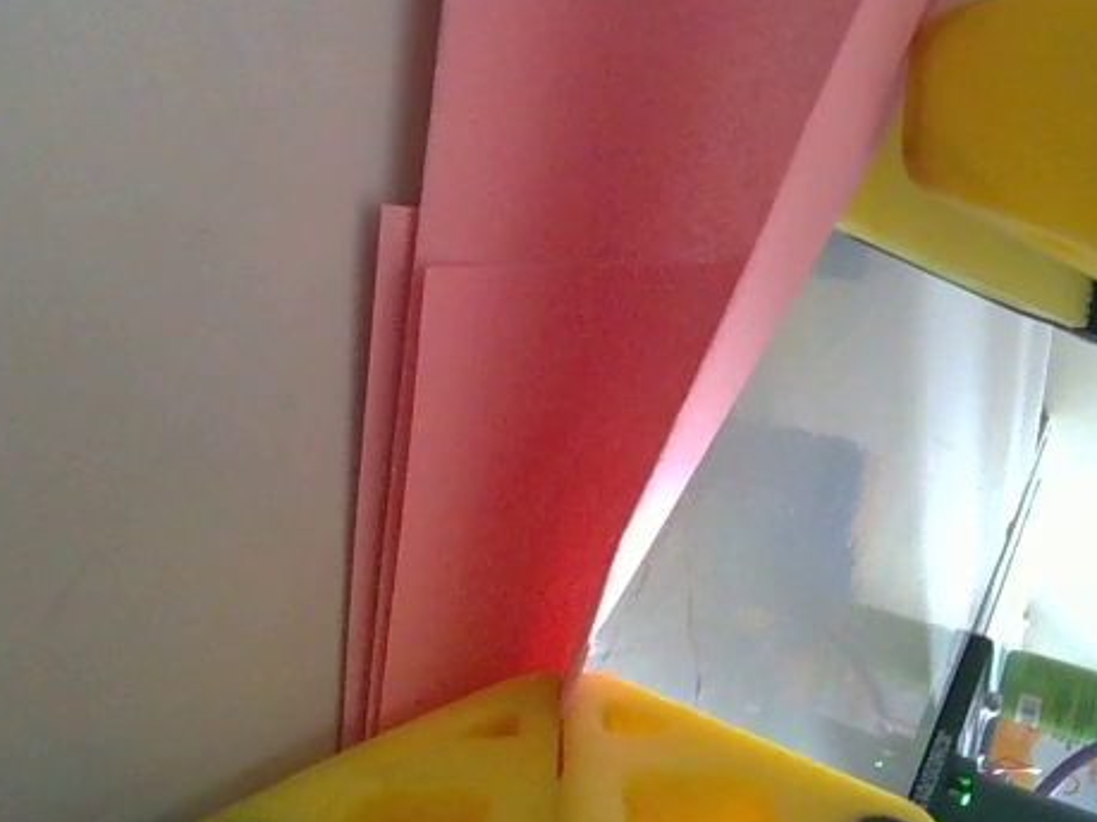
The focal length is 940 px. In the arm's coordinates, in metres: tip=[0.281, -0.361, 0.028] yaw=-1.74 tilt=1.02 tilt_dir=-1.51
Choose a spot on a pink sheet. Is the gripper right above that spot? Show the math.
Pink sheet: pixel (667, 89)
Going straight down, the gripper lands at: (484, 694)
Offset right in the picture ≈ 0.006 m
Offset up in the picture ≈ 0.060 m
Picture right, in the arm's axes = (cos(yaw), sin(yaw)) = (cos(-1.74), sin(-1.74)) = (-0.168, -0.986)
Picture up, in the arm's axes = (-sin(yaw), cos(yaw)) = (0.986, -0.168)
Move = offset right * picture right + offset up * picture up = 0.006 * (-0.168, -0.986) + 0.060 * (0.986, -0.168) = (0.058, -0.016) m
Target = tip + move = (0.281, -0.361) + (0.058, -0.016) = (0.339, -0.377) m
Distance to move = sqrt(0.058^2 + (-0.016)^2) = 0.060 m
Lined up (within 0.02 m)? 0.060 >= 0.02, so no
